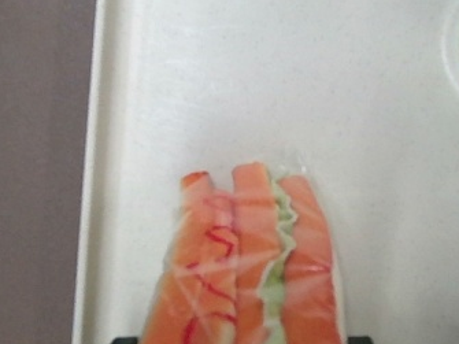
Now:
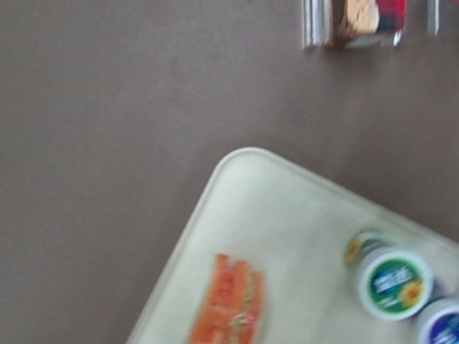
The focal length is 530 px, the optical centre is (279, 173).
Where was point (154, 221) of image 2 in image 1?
[24, 161]
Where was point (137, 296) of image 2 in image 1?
[55, 343]
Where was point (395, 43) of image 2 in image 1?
out of view
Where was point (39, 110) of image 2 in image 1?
out of view
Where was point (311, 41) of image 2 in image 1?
out of view
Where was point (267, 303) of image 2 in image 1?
[345, 246]
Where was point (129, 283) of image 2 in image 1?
[26, 320]
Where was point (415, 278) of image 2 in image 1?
out of view
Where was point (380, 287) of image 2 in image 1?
out of view
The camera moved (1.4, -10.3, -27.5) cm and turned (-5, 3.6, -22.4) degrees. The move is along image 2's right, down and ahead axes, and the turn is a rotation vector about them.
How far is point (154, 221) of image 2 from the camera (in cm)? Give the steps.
Match in image 1: (24, 161)
Lens distortion: small
Without the rotation = (24, 161) rotated by (5, -3.6, 22.4) degrees = (13, 7)
Disparity in y = 7 - 221 = -214 px
Pixels from centre = 7 - 173 = -166 px
Depth = (focal length × move down - pixels from centre × move ahead) / disparity = (530 × (-10.3) - (-166) × (-27.5)) / (-214) = (-5459 - 4565) / (-214) = -10024 / (-214) = 46.8 cm
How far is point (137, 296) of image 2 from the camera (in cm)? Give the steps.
Match in image 1: (55, 343)
Lens distortion: small
Without the rotation = (55, 343) rotated by (5, -3.6, 22.4) degrees = (-21, 194)
Disparity in x = -21 - 137 = -158 px
Pixels from centre = -21 - 279 = -300 px
Depth = (focal length × move right - pixels from centre × move ahead) / disparity = (530 × 1.4 - (-300) × (-27.5)) / (-158) = (742 - 8250) / (-158) = -7508 / (-158) = 47.5 cm
